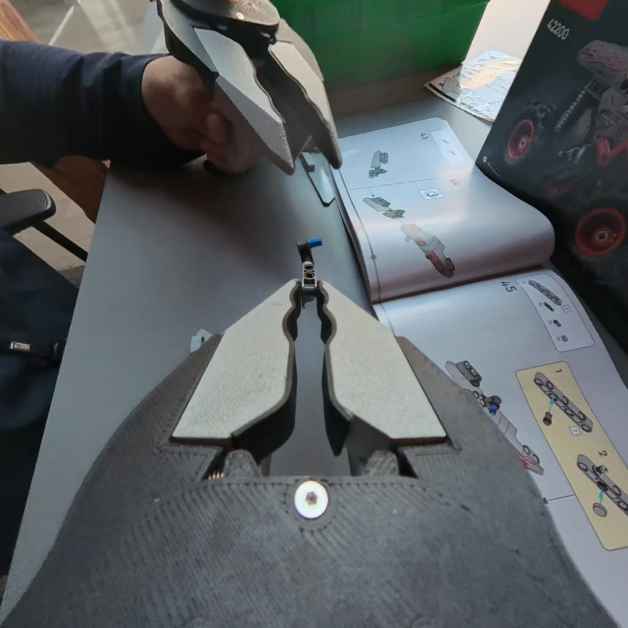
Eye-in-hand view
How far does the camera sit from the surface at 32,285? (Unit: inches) 11.1 inches
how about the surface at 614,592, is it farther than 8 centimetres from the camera yes
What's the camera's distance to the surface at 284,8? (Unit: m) 0.248 metres
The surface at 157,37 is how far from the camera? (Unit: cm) 43.3 centimetres
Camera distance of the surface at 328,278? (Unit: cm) 21.7 centimetres
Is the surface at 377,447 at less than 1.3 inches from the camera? no
